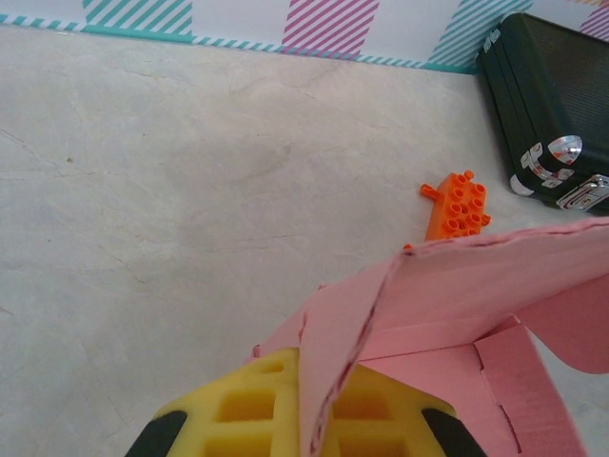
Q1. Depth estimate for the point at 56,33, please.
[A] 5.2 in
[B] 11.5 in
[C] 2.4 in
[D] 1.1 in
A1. B

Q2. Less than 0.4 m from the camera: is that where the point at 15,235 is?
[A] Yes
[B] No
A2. A

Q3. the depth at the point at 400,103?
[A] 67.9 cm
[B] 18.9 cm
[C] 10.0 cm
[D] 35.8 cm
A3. D

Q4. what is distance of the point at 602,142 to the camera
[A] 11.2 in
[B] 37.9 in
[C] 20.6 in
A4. A

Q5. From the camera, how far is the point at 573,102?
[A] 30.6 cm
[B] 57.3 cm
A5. A

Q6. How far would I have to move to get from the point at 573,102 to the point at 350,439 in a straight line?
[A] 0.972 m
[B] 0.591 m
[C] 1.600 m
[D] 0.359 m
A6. D

